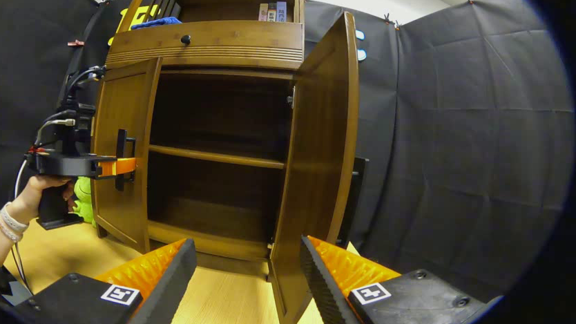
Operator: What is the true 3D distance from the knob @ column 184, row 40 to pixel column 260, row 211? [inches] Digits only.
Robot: 28.5
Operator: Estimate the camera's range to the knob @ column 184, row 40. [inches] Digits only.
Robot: 16.4
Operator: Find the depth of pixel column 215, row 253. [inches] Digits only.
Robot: 21.8
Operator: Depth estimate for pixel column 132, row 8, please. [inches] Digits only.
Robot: 16.9
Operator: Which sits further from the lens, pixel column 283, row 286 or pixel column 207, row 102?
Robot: pixel column 207, row 102
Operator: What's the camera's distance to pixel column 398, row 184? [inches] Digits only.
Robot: 40.1
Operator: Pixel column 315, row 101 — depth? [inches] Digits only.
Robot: 11.7
